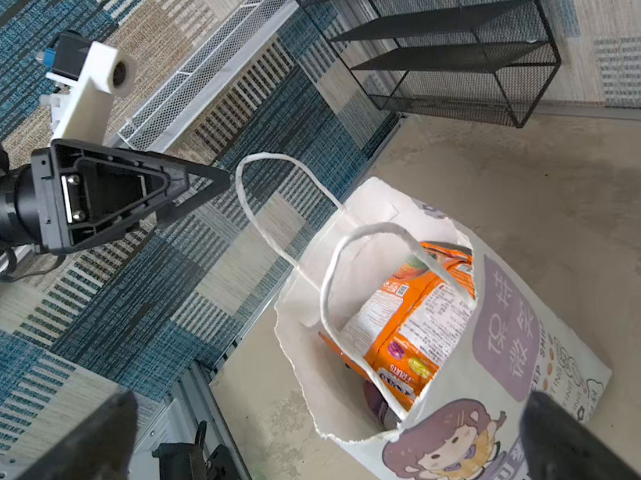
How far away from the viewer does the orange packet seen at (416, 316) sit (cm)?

Approximately 33.7 cm

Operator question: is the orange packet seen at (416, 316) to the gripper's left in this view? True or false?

False

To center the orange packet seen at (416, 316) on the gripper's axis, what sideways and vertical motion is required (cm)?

Right by 7.9 cm and down by 15.2 cm

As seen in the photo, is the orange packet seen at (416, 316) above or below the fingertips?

Above

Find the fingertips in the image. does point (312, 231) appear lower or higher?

Higher

